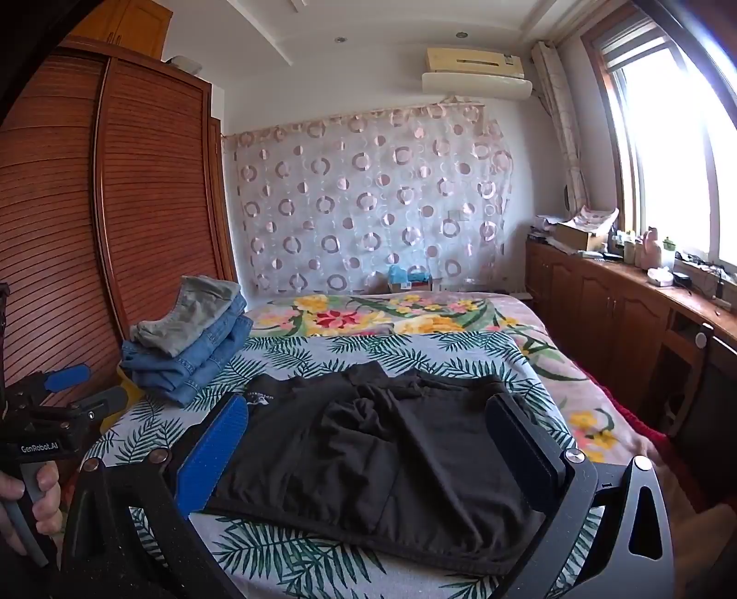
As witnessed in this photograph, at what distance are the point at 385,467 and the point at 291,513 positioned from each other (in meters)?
0.076

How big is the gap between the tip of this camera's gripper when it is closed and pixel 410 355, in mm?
244

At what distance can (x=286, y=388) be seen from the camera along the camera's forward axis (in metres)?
0.316

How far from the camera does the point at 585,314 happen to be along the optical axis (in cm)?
129.9

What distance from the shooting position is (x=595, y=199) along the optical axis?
4.689 feet

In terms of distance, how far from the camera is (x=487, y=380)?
0.278 m

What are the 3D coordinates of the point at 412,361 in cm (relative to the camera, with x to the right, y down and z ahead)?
(5.7, 5.5, 35.1)

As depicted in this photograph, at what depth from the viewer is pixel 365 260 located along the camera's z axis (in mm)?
2233

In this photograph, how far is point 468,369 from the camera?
0.318 m

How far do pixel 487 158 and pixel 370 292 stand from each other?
1.418 m

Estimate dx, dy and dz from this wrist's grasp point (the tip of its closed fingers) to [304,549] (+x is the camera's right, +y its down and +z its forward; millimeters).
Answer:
(-39, 105, 4)

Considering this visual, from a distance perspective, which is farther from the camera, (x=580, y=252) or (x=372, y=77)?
(x=372, y=77)

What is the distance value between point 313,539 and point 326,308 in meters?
1.274

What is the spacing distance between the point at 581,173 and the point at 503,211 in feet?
2.334

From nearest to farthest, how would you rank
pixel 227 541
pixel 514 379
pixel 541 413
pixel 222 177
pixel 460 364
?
pixel 227 541 < pixel 541 413 < pixel 514 379 < pixel 460 364 < pixel 222 177

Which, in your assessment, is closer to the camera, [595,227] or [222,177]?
[595,227]

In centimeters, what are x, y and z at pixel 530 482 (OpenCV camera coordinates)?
(4.9, 4.9, 6.5)

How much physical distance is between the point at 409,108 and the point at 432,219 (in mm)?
917

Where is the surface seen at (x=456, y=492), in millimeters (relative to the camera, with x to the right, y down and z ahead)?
(60, 117, 162)

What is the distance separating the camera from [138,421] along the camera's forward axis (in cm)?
24.4

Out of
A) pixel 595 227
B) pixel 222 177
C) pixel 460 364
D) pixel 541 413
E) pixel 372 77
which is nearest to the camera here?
pixel 541 413

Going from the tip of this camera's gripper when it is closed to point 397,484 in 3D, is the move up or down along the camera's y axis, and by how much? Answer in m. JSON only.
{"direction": "down", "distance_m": 0.079}

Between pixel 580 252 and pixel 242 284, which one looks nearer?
pixel 580 252

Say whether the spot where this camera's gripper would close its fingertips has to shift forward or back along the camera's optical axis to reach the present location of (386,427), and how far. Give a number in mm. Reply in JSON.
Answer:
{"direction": "forward", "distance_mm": 105}

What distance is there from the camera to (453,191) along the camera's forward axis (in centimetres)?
195.2

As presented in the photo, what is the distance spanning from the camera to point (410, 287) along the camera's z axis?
6.765ft

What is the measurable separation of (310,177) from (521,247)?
1.745 metres
